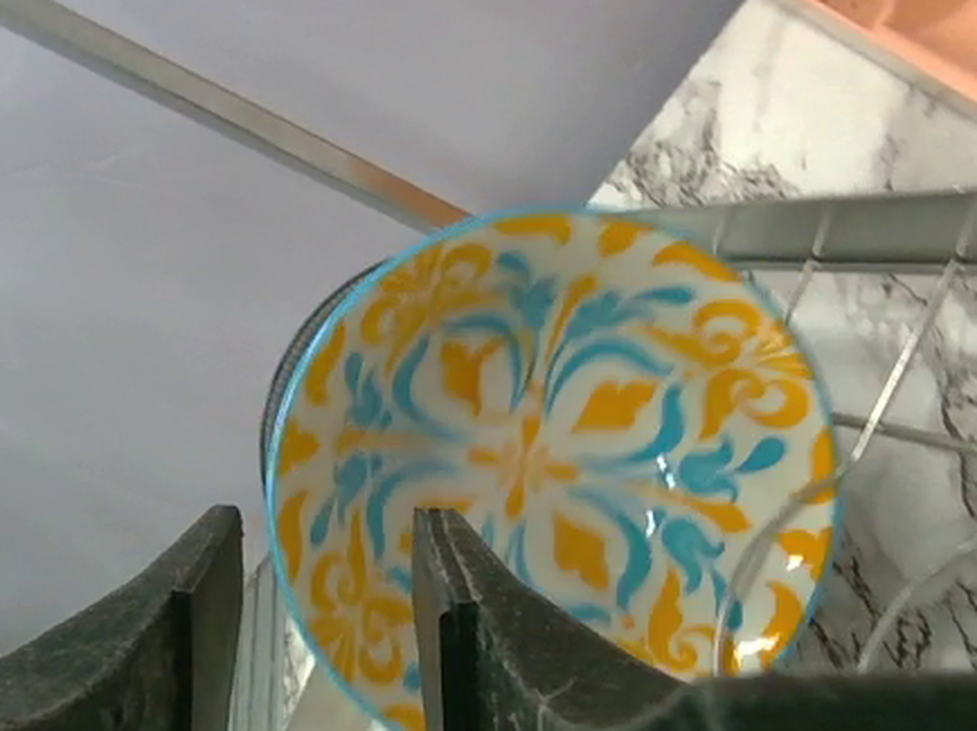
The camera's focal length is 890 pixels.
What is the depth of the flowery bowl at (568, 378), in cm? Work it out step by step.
Actual size: about 12.2 cm
Edge pixels: (270, 521), (823, 392)
Size in pixels = sqrt((823 - 270)^2 + (521 - 392)^2) = 568 px
Depth = focal length * actual size / size in pixels = 890 * 12.2 / 568 = 19.1 cm
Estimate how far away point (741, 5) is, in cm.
41.6
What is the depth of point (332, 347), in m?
0.197
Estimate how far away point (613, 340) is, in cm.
19.9
